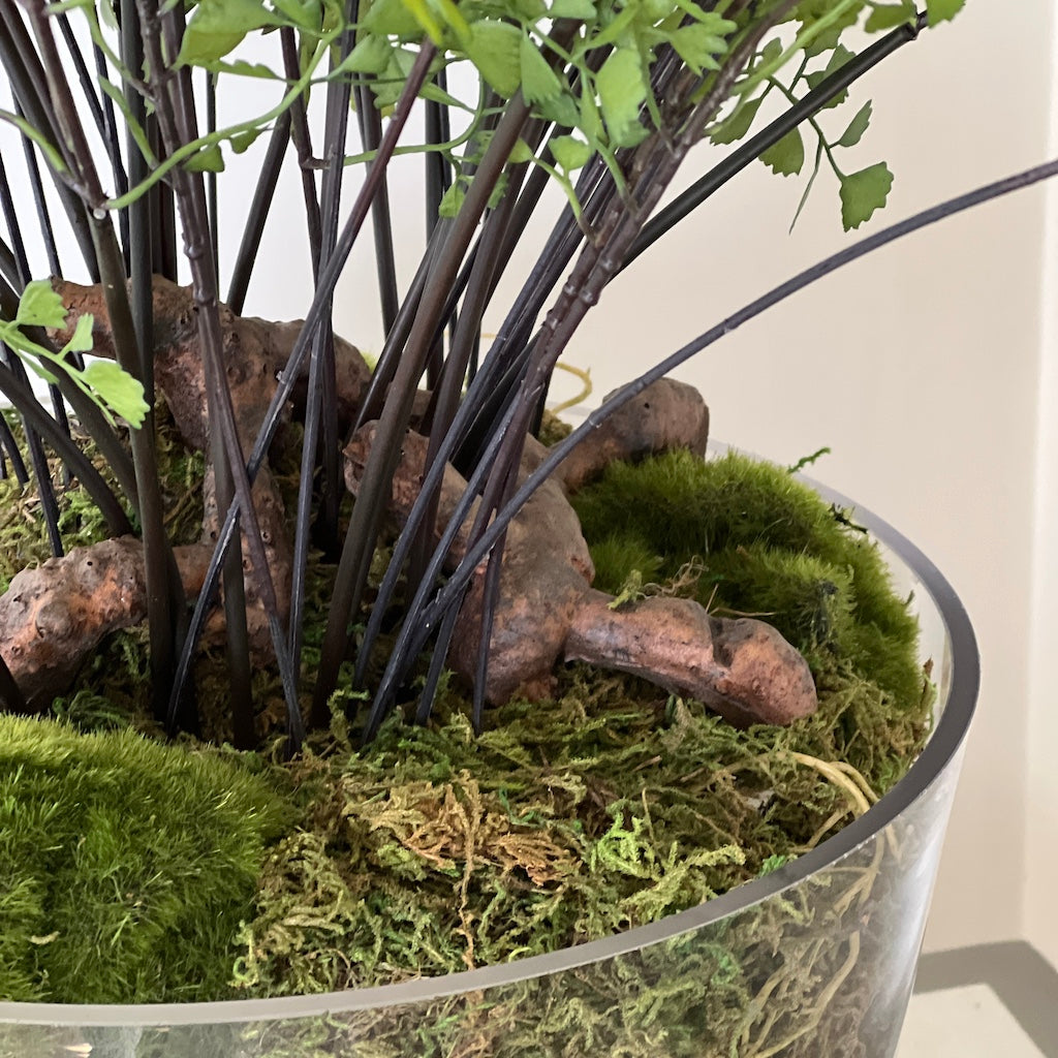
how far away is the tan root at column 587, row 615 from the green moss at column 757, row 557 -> 70 millimeters.
